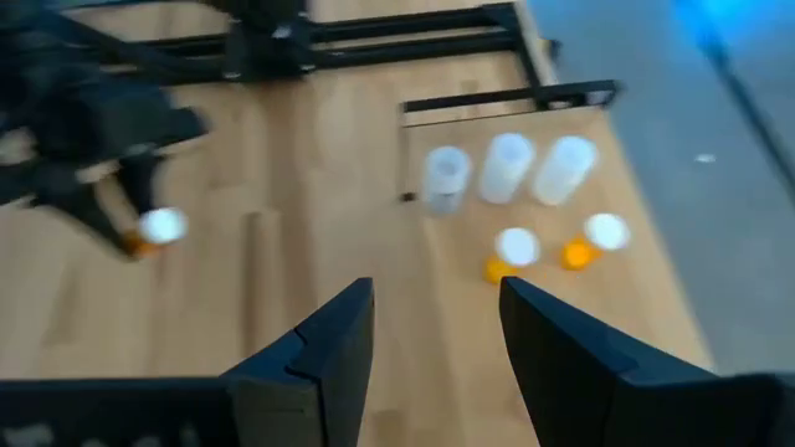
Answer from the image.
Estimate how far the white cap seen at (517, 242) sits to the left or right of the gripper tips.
63 mm to the right.
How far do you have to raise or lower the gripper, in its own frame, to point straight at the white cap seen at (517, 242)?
50 mm down.
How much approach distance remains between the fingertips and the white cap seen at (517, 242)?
151 mm.
